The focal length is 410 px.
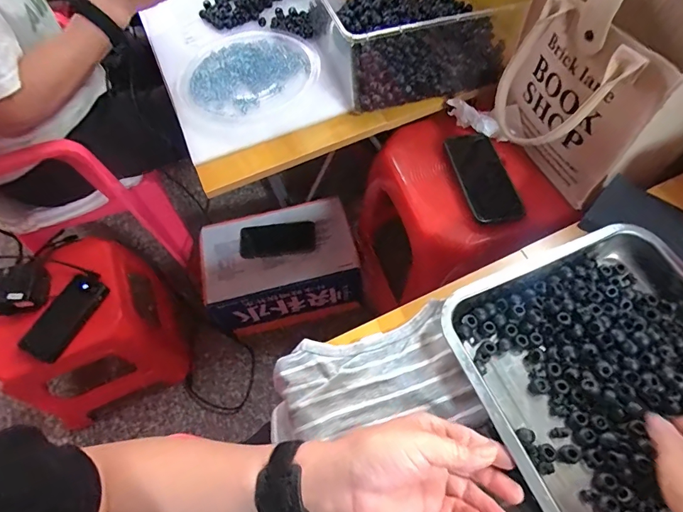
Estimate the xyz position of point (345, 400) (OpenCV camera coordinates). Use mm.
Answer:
(4, 141, 396)

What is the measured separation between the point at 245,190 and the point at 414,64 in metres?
0.684

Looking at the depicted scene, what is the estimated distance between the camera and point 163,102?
791mm

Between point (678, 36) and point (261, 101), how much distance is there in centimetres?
55.1

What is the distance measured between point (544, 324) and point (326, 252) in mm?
527

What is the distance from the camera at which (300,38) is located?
2.382 ft

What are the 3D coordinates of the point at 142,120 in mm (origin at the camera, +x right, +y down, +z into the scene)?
(-379, -259, 774)

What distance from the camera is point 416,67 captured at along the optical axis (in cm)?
61.9

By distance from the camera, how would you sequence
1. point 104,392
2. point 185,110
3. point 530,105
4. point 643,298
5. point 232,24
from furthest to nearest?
point 104,392 → point 232,24 → point 185,110 → point 530,105 → point 643,298

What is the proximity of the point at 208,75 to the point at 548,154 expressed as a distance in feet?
1.834

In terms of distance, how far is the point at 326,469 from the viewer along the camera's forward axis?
0.967 feet

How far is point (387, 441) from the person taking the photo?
294 mm

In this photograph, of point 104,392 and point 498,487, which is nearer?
point 498,487

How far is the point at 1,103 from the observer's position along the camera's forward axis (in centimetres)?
54.2

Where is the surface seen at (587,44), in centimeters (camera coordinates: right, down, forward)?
(28.3, -24.3, 46.1)

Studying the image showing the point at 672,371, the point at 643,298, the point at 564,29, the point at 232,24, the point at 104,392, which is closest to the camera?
the point at 672,371

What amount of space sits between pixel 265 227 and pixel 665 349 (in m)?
0.729

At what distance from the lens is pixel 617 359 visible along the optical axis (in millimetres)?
379

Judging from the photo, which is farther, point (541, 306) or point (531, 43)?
point (531, 43)

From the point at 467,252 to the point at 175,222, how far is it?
2.161ft

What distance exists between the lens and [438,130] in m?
0.670

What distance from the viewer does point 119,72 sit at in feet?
2.312

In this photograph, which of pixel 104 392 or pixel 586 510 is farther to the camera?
pixel 104 392
